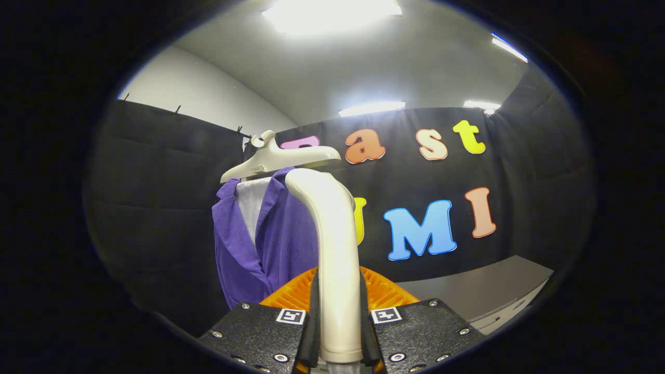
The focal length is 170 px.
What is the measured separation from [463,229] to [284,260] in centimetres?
82.7

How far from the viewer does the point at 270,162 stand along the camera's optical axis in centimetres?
38.4

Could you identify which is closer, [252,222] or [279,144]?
[252,222]

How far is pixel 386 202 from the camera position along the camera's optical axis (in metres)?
0.844

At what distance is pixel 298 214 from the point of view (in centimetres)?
31.4

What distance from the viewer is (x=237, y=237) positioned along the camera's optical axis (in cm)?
32.3

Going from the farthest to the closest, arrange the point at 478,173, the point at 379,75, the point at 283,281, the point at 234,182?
the point at 379,75
the point at 478,173
the point at 234,182
the point at 283,281

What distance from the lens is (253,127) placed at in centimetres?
204.1

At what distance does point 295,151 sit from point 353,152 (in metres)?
0.648

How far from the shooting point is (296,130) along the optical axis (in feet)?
3.538

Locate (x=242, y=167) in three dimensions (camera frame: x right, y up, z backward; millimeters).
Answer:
(-265, 85, -415)

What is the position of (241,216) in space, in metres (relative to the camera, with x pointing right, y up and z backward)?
(-0.229, -0.062, -0.356)

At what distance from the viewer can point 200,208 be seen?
717 mm

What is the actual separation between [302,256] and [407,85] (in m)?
3.121

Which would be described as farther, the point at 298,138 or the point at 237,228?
the point at 298,138

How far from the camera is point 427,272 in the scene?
0.679 m

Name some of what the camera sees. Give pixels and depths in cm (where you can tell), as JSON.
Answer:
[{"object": "cream garment steamer handle", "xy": [334, 250], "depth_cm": 11.2}, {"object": "purple garment", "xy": [270, 238], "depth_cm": 31.3}, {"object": "cream hanger", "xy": [275, 155]}]

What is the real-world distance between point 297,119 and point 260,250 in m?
3.693
